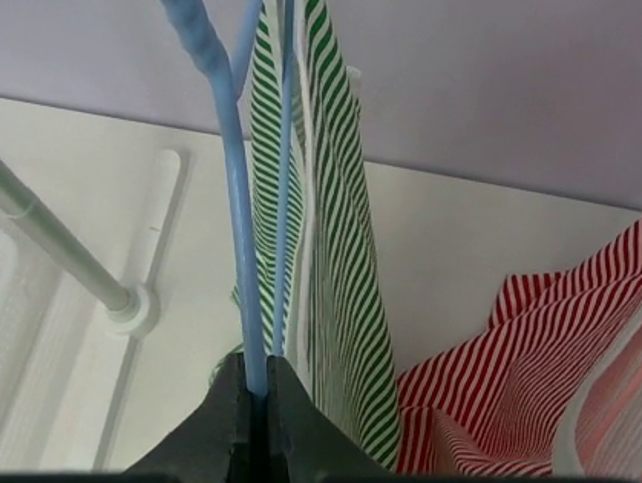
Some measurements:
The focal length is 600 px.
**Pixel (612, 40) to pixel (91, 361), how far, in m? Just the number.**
0.522

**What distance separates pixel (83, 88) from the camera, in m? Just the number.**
0.663

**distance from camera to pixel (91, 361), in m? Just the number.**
0.582

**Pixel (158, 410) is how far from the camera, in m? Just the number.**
0.560

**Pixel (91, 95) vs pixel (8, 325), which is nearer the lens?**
pixel (8, 325)

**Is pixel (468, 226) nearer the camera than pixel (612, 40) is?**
No

